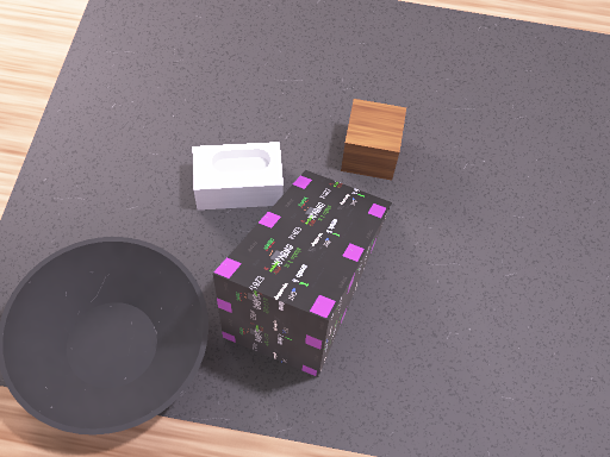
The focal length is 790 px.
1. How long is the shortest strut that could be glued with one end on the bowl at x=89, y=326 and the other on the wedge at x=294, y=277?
Approx. 8 millimetres.
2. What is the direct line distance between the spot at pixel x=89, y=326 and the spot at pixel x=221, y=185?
Approx. 145 millimetres.
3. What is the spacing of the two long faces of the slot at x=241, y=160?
Approx. 20 millimetres.
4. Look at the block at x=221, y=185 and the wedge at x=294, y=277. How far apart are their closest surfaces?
Approx. 4 millimetres.
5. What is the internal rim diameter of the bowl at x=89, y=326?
Approx. 138 millimetres.
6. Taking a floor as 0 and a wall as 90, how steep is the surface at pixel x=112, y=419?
Approx. 45 degrees.
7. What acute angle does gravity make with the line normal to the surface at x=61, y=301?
Approx. 37 degrees.
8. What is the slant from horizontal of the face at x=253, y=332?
Approx. 90 degrees.
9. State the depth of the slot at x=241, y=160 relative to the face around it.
Approx. 12 millimetres.
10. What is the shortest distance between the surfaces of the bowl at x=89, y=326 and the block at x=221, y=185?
Approx. 56 millimetres.
